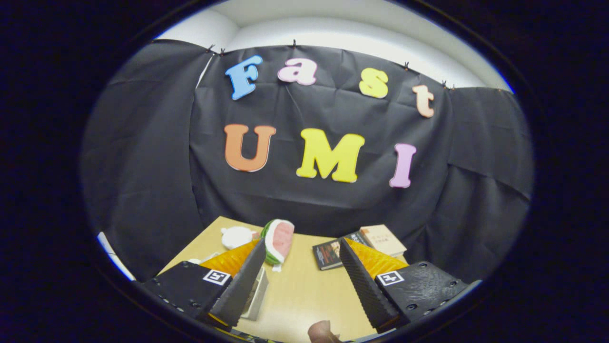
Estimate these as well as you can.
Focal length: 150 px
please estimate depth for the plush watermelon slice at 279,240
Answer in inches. About 24.3in.
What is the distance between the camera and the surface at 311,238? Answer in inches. About 32.3in.
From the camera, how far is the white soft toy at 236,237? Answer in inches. About 23.5in.
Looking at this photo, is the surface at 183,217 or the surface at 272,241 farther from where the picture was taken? The surface at 183,217.
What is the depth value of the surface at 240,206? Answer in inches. About 36.5in.
